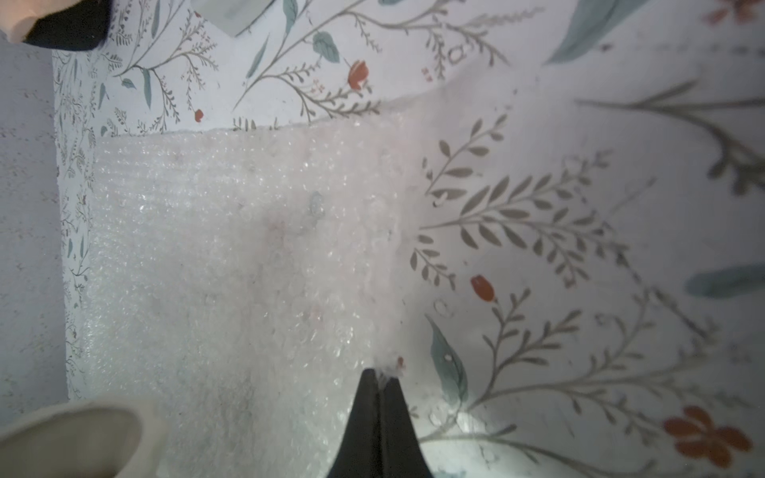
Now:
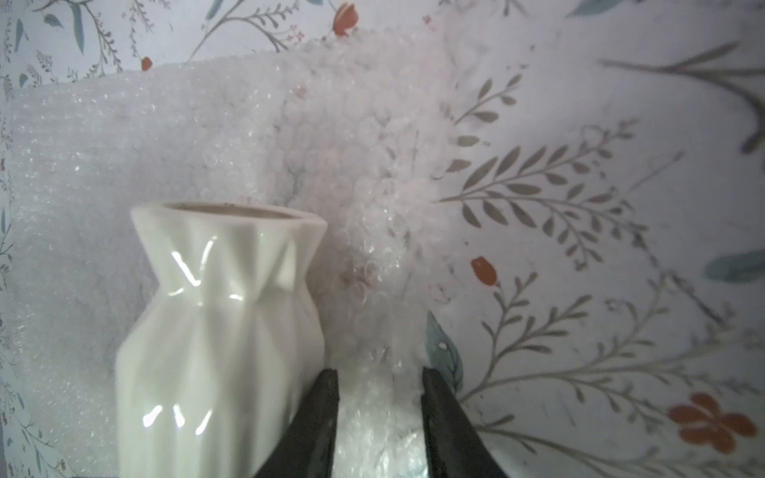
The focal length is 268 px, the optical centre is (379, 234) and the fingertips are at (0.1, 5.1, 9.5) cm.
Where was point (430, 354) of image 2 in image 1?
[437, 365]
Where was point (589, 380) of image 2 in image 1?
[584, 392]
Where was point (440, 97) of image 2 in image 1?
[438, 136]
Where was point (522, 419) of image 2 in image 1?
[524, 429]
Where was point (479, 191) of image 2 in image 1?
[475, 216]
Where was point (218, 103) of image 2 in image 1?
[254, 152]
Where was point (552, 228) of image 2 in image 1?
[541, 248]
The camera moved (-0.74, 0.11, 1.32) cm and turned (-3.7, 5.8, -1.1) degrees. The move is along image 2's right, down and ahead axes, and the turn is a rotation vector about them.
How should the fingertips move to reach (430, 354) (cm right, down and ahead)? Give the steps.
In image 1: (437, 365)
Lens distortion: small
With the camera's turn undone = (437, 365) rotated by (3.7, -5.8, 1.1) degrees = (406, 343)
Disparity in x = 406 - 430 = -24 px
Pixels from centre = 406 - 379 = 27 px
Depth = (focal length × move right - pixels from centre × move ahead) / disparity = (268 × (-0.74) - 27 × 1.32) / (-24) = (-198.32 - 35.64) / (-24) = -233.96 / (-24) = 9.7 cm
Right of the camera ≈ 1.9 cm
Down from the camera ≈ 4.1 cm
Offset = (right, down, depth) - fingertips = (1.9, 4.1, 9.7) - (0.1, 5.1, 9.5) = (1.8, -1.0, 0.2) cm
Is that point where the fingertips would close? maybe
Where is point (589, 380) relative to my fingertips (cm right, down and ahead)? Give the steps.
In image 1: (584, 392)
Lens distortion: small
With the camera's turn undone = (584, 392) rotated by (3.7, -5.8, 1.1) degrees = (536, 363)
Disparity in x = 536 - 589 = -53 px
Pixels from centre = 536 - 379 = 157 px
Depth = (focal length × move right - pixels from centre × move ahead) / disparity = (268 × (-0.74) - 157 × 1.32) / (-53) = (-198.32 - 207.24) / (-53) = -405.56 / (-53) = 7.7 cm
Right of the camera ≈ 6.0 cm
Down from the camera ≈ 3.9 cm
Offset = (right, down, depth) - fingertips = (6.0, 3.9, 7.7) - (0.1, 5.1, 9.5) = (5.9, -1.2, -1.8) cm
Is that point where the fingertips would close? no
